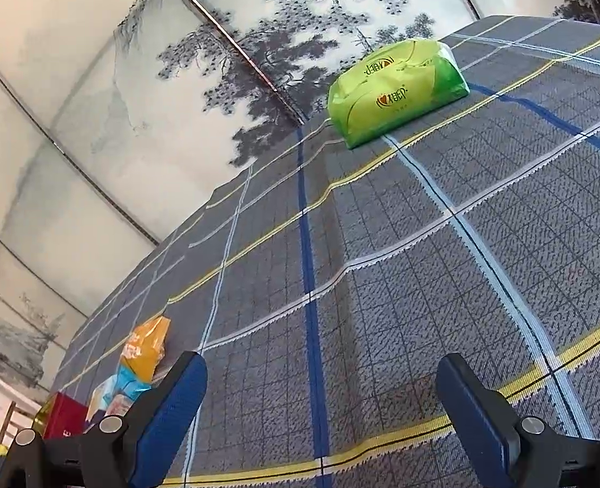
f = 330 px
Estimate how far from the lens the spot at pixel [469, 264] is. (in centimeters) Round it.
15 centimeters
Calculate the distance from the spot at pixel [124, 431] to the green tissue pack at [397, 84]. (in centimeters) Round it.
31 centimeters
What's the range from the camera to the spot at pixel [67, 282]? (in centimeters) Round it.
93 centimeters
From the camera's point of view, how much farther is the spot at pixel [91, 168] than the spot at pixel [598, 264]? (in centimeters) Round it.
62 centimeters
